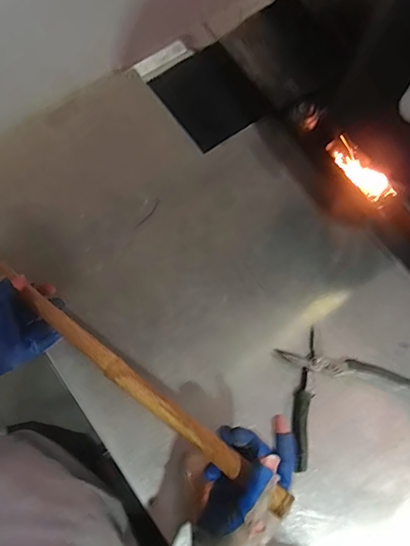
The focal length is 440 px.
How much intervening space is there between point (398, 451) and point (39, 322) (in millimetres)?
517

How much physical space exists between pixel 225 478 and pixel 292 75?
26.90 inches

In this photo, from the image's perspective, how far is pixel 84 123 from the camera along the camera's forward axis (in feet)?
2.404

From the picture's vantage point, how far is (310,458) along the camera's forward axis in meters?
0.571

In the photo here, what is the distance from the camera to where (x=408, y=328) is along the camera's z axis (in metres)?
0.651

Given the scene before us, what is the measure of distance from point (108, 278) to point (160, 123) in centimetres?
26.1

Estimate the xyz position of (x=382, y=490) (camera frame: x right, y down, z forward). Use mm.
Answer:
(238, 294, 577)

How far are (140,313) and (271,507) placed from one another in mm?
339

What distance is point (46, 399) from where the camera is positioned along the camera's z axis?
1331mm

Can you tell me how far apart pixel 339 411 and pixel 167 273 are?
316 millimetres

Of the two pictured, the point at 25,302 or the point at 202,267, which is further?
the point at 202,267

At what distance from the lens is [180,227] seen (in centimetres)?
69.6

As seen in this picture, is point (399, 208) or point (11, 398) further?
point (11, 398)

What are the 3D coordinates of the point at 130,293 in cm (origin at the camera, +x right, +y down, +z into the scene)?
(-11.4, 3.3, 65.8)

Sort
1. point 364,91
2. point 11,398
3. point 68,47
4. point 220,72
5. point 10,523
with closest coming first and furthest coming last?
point 10,523
point 364,91
point 220,72
point 11,398
point 68,47

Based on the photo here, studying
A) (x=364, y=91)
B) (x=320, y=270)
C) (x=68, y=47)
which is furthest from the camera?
(x=68, y=47)

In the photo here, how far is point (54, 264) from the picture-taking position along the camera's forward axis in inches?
26.01

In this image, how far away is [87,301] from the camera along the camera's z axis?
646mm

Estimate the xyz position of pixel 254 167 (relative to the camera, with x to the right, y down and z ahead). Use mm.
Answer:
(76, -164, 742)

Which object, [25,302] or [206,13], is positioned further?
[206,13]

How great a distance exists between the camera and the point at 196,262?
68.2cm

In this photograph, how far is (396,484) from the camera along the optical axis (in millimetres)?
581

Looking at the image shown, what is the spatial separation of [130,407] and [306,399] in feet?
0.790
